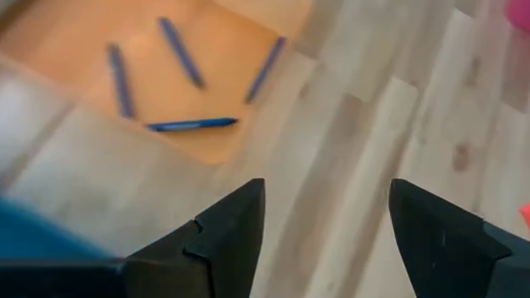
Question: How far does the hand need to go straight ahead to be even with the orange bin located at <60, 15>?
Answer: 24.6 cm.

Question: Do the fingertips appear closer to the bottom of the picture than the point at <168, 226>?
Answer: No.

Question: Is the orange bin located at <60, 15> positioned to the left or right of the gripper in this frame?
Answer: Left.

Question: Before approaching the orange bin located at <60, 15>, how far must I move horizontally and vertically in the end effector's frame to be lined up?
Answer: 25.3 cm left, 6.1 cm up.

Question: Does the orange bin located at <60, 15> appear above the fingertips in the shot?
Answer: Yes.

